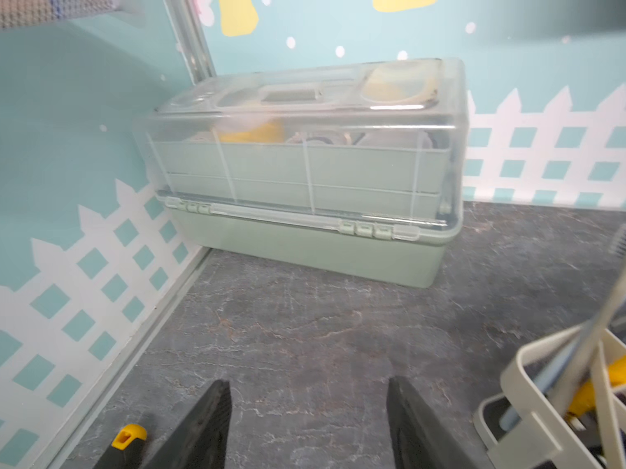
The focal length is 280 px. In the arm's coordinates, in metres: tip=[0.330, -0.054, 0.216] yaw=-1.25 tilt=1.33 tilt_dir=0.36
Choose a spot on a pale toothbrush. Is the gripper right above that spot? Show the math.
Pale toothbrush: pixel (614, 298)
Where the gripper would land: below the image
Error right in the image ≈ 0.180 m
Error up in the image ≈ 0.066 m
Image right, in the arm's axes = (cos(yaw), sin(yaw)) = (cos(-1.25), sin(-1.25)) = (0.315, -0.949)
Image up, in the arm's axes = (-sin(yaw), cos(yaw)) = (0.949, 0.315)
Move = error right × image right + error up × image up = 0.180 × (0.315, -0.949) + 0.066 × (0.949, 0.315) = (0.119, -0.150) m
Target = tip + move = (0.330, -0.054) + (0.119, -0.150) = (0.449, -0.204) m
Length of the move = √(0.119² + (-0.150)²) = 0.191 m
Lined up (within 0.02 m)? 0.191 ≥ 0.02, so no
